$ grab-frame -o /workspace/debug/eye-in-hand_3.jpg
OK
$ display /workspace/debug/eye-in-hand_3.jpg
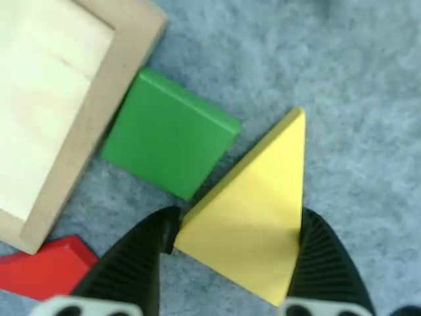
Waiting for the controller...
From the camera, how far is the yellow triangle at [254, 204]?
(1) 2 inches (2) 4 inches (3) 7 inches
2
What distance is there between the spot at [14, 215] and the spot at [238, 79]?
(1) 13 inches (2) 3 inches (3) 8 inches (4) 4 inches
4
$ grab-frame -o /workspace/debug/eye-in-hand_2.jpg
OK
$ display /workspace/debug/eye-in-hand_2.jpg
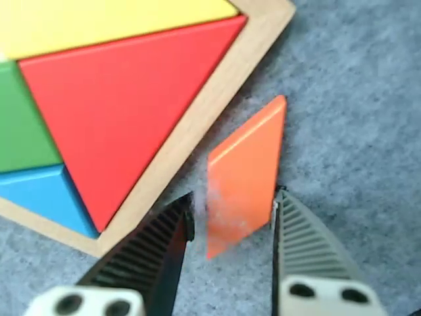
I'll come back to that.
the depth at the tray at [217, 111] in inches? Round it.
4 inches.
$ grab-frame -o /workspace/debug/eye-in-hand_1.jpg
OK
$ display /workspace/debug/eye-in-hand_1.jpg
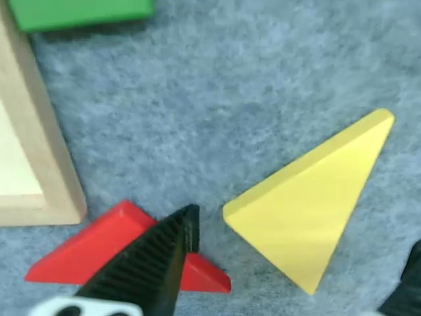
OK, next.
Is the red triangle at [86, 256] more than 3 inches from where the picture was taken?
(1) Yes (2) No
1
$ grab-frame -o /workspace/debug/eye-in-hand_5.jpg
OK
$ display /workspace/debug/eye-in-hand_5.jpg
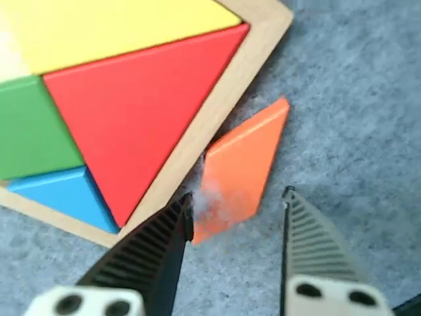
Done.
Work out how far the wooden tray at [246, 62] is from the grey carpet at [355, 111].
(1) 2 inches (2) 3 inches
1
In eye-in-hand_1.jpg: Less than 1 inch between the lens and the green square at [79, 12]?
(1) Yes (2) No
2
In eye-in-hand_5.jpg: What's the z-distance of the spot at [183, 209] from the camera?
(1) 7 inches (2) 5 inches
2
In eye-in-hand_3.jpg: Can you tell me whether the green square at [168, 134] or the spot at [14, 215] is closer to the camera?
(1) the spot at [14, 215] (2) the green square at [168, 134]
2
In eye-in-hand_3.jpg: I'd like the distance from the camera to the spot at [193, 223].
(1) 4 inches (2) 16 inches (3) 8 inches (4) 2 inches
1
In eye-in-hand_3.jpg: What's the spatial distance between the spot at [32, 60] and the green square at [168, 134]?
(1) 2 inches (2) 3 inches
1
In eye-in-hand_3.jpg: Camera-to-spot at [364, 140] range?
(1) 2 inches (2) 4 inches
2
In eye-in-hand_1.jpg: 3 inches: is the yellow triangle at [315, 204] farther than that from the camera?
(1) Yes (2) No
1
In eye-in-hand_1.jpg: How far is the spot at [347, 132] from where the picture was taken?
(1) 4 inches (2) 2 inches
1
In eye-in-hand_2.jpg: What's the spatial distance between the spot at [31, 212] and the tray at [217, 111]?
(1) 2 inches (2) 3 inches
2
